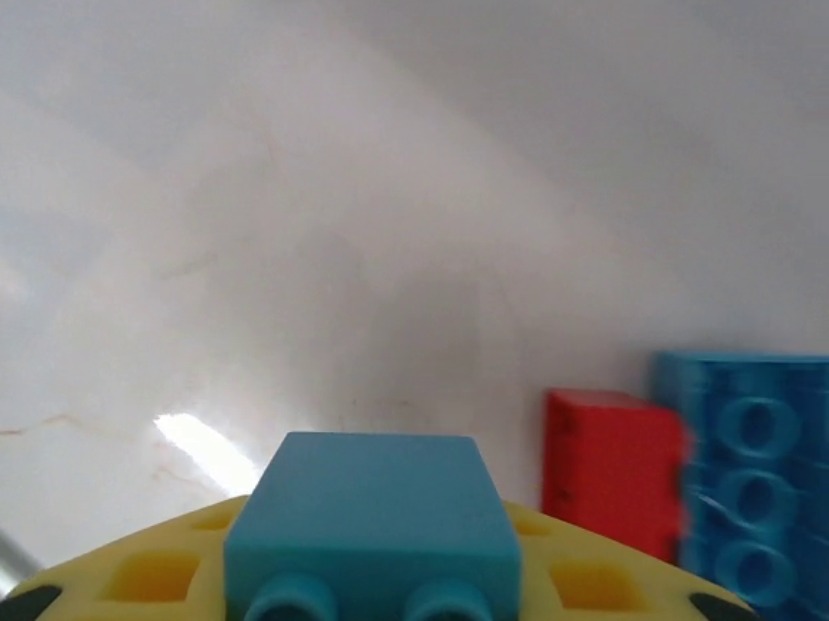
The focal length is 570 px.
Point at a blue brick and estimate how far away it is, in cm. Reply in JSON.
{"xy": [372, 554], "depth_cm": 5.7}
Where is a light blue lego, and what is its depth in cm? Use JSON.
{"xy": [753, 409], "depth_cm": 12.3}
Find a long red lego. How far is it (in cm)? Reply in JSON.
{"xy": [613, 445], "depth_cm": 11.9}
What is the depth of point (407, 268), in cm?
15.0
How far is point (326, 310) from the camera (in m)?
0.152
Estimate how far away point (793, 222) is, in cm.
14.0
